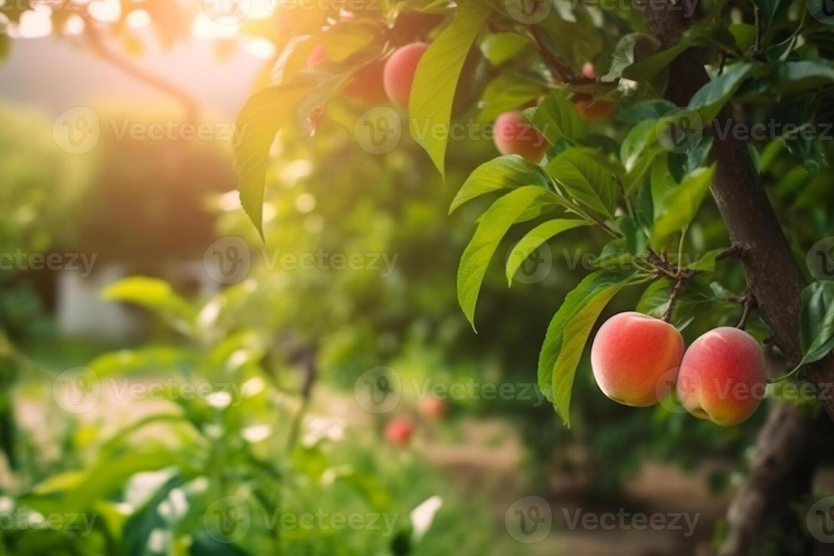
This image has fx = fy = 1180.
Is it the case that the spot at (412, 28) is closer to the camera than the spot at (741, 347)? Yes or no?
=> No
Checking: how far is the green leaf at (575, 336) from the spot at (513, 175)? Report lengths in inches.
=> 4.9 in
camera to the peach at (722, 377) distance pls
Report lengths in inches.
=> 33.0 in
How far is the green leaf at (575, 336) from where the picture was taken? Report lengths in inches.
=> 33.8 in
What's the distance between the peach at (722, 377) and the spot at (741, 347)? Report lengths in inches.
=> 1.0 in
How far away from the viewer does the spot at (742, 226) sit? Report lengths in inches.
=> 34.2 in
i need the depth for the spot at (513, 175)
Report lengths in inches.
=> 33.9 in
